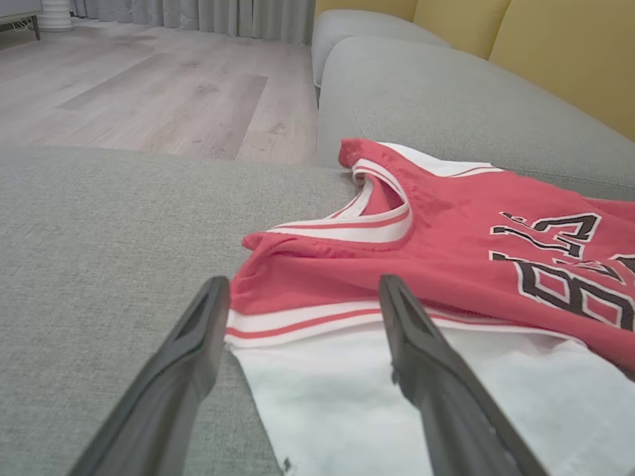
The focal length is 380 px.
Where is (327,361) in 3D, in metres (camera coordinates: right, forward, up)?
(0.004, 0.154, -0.051)

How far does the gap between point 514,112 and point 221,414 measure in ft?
2.265

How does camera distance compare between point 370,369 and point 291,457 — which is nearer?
point 291,457

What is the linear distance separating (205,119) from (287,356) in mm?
1469

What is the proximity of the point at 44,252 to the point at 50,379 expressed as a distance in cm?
9.3

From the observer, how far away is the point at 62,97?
4.828ft

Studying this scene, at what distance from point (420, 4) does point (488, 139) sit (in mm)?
2164

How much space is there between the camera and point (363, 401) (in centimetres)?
14.3

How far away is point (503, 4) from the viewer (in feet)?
4.616

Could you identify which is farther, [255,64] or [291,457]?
[255,64]

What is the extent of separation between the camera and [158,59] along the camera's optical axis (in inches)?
86.70

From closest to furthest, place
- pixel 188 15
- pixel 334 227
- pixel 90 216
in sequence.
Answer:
pixel 334 227
pixel 90 216
pixel 188 15

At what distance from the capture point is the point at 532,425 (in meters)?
0.135

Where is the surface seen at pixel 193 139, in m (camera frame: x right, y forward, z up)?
(-0.429, 1.300, 0.343)

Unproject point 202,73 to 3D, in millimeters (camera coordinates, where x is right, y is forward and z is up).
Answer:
(-621, 2042, 895)

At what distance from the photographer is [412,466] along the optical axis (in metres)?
0.125

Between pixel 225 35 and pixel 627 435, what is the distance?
363.8 centimetres

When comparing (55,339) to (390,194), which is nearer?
(55,339)

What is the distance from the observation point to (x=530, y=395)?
142 mm

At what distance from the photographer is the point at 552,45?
1088 mm

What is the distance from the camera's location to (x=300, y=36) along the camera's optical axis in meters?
3.274

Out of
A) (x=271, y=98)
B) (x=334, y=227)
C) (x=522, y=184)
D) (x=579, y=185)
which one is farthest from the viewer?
(x=271, y=98)

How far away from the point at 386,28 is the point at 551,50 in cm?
80.4
